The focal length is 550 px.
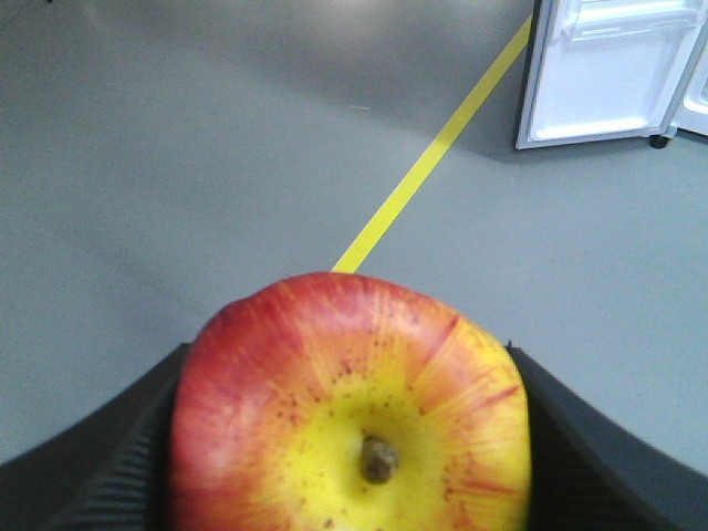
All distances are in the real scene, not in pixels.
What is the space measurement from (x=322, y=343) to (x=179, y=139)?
176.1cm

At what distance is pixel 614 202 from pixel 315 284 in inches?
56.80

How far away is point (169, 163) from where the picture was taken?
5.477 ft

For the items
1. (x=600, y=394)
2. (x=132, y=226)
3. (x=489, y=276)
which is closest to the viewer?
(x=600, y=394)

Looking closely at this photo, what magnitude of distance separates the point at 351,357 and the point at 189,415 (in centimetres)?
2.9

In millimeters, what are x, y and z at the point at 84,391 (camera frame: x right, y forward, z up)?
(-597, 1229, -323)

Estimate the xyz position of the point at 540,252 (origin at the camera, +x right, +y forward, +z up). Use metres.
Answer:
(0.447, 1.314, -0.016)

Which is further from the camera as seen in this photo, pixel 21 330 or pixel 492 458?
pixel 21 330

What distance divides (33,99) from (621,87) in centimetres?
189.2

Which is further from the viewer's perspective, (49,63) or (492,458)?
(49,63)

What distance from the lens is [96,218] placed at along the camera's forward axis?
5.109 ft

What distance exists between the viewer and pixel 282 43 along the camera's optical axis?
2004mm

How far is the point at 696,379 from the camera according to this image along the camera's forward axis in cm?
109.0

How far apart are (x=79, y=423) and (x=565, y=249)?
52.77 inches

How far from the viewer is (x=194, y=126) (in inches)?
69.51

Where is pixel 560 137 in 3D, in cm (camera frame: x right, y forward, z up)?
(53.2, 141.8, 27.9)

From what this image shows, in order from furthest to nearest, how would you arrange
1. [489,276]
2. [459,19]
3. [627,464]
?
[459,19]
[489,276]
[627,464]

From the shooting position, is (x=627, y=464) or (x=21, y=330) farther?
(x=21, y=330)

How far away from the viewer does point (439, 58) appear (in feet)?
6.04

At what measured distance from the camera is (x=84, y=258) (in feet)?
4.83

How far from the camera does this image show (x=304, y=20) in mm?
2083

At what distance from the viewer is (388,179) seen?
4.994 ft

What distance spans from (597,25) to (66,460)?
131.4 centimetres
